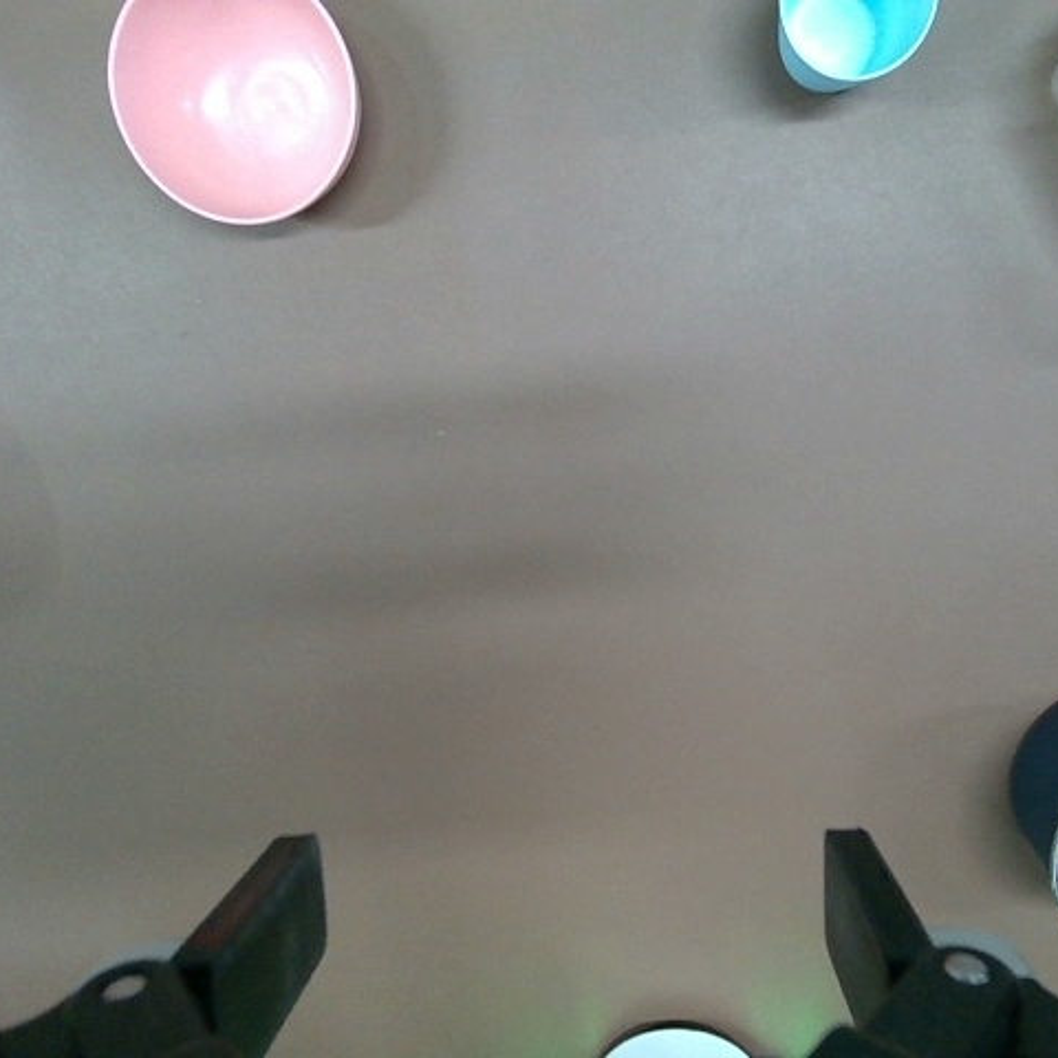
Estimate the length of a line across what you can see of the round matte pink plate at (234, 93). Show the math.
Real size ≈ 14.0 cm
Opposite edges: (115, 112), (358, 112)
Size in pixels = 358 − 115 = 243 px
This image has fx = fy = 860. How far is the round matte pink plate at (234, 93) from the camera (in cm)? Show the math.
Distance from the camera = focal length × real size ÷ size in pixels = 860 × 14.0 ÷ 243 = 49.5 cm
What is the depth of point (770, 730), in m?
0.618
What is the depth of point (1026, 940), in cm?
65.8
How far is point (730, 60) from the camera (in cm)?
50.1
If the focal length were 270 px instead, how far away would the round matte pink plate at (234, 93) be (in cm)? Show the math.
Distance from the camera = focal length × real size ÷ size in pixels = 270 × 14.0 ÷ 243 = 15.6 cm
